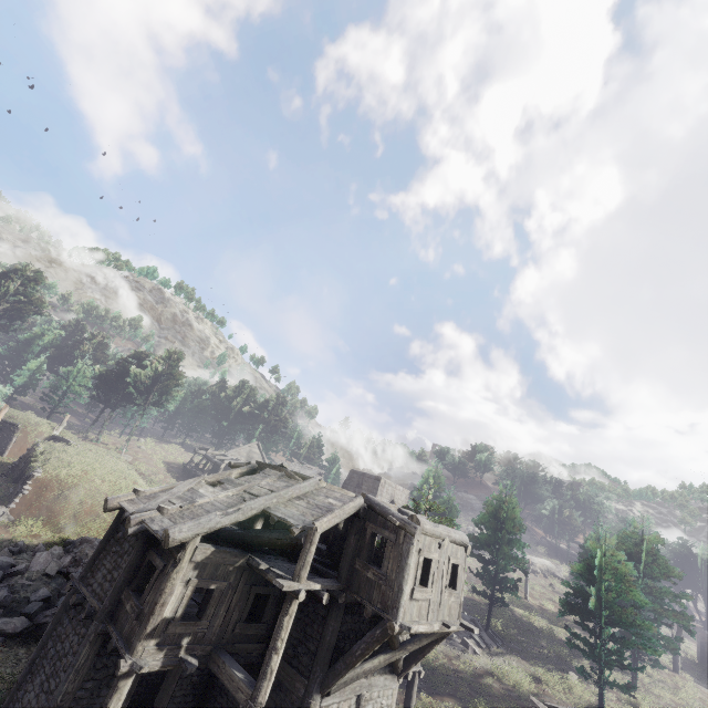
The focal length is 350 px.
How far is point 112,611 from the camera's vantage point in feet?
36.2

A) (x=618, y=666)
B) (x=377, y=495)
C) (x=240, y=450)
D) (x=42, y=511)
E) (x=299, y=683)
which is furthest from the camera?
(x=240, y=450)

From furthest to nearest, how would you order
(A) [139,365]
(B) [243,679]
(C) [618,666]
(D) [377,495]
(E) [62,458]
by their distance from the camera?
(A) [139,365], (D) [377,495], (E) [62,458], (C) [618,666], (B) [243,679]

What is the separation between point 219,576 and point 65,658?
16.6 feet

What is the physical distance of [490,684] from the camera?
2059 cm

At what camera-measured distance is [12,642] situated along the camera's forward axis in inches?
557

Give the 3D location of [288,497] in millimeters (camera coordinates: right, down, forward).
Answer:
(-2493, 5425, 13406)

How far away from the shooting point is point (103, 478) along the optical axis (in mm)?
25359

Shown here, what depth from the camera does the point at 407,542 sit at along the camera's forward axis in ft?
38.0

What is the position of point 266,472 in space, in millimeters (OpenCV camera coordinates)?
(-4099, 5543, 16500)

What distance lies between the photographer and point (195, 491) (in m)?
14.4

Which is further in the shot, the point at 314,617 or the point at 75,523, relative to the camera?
the point at 75,523

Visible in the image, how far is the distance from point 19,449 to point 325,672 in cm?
3544

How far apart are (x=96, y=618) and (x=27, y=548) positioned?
44.7ft

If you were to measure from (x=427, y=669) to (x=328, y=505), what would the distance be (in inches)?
646

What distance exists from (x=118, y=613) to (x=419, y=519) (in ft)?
32.2

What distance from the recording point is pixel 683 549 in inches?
2356

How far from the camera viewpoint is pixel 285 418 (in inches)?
2677

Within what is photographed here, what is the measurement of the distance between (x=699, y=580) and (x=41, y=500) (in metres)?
87.2

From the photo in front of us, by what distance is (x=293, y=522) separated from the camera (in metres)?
11.5

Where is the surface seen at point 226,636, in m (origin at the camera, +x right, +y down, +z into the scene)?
(-4.17, 9.23, 11.55)

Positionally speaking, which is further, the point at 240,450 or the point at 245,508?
the point at 240,450

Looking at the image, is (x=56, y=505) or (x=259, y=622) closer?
(x=259, y=622)
